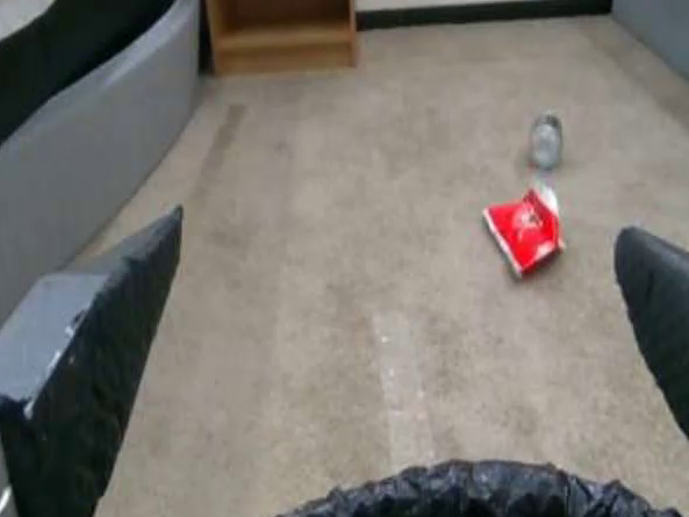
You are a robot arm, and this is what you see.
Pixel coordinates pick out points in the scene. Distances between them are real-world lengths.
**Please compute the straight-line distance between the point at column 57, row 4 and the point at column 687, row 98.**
roughly 1285 millimeters

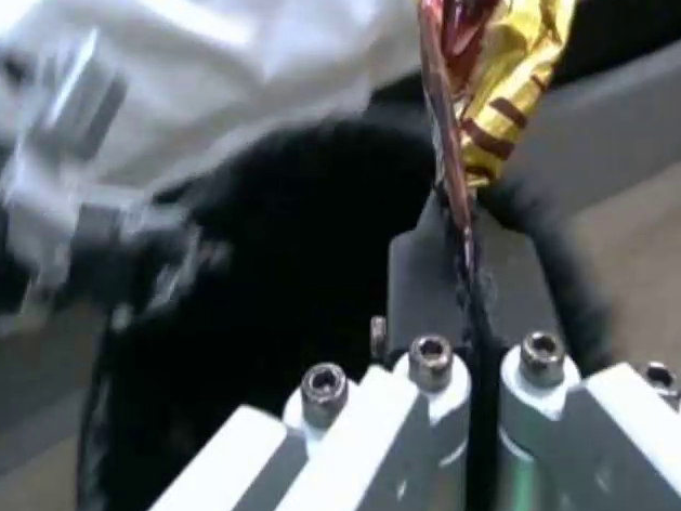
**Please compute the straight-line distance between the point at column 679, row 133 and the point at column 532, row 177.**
roughly 358 millimeters

